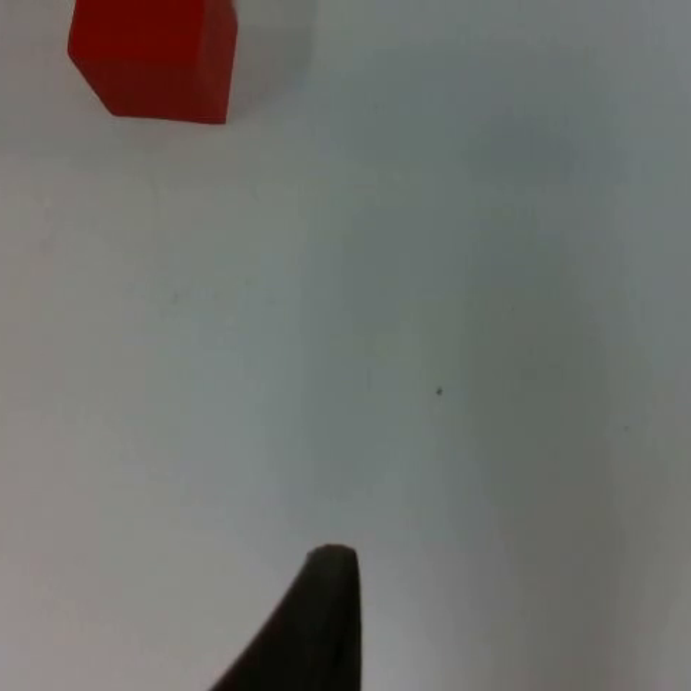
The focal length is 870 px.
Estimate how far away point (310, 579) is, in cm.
10.4
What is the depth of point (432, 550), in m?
0.334
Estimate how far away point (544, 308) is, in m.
0.352
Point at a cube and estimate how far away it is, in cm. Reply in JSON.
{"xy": [154, 55], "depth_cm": 32.0}
